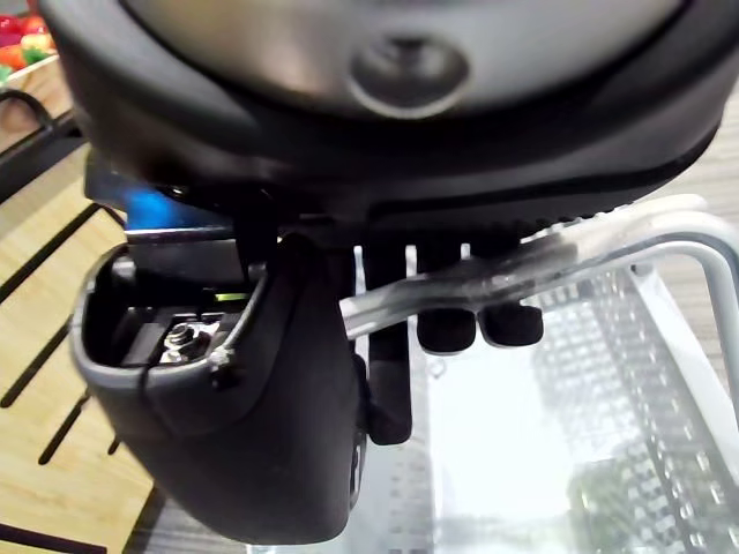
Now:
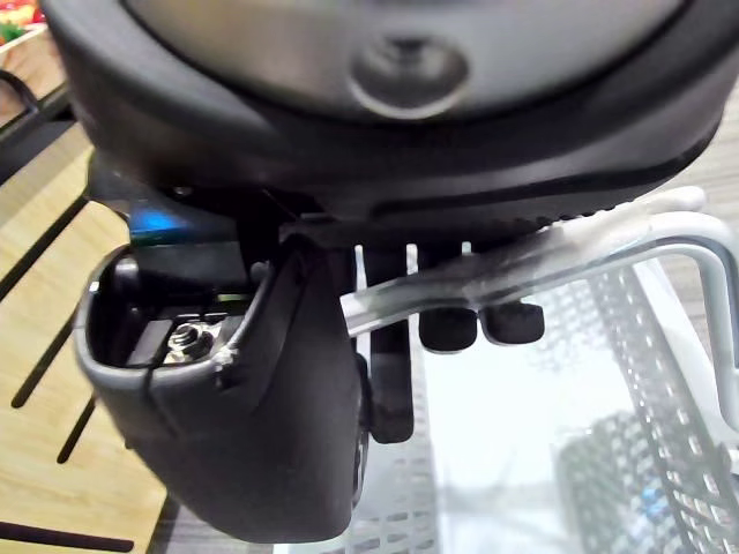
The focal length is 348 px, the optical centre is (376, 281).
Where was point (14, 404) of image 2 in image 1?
[3, 404]
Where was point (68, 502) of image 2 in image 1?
[46, 503]
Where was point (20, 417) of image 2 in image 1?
[6, 416]
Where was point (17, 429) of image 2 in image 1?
[3, 429]
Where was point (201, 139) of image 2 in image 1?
on the gripper
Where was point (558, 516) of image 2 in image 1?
out of view
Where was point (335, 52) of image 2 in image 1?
on the gripper
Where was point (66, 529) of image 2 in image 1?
[41, 529]
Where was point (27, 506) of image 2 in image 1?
[5, 502]
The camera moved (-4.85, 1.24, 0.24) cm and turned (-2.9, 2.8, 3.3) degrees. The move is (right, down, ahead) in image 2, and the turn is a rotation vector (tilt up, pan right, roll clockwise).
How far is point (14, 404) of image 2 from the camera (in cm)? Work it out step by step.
In image 1: (3, 404)
Lens distortion: too large to triangulate
Depth ≈ 41.0 cm
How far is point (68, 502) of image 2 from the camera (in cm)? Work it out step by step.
In image 1: (46, 503)
Lens distortion: too large to triangulate
Depth ≈ 45.6 cm
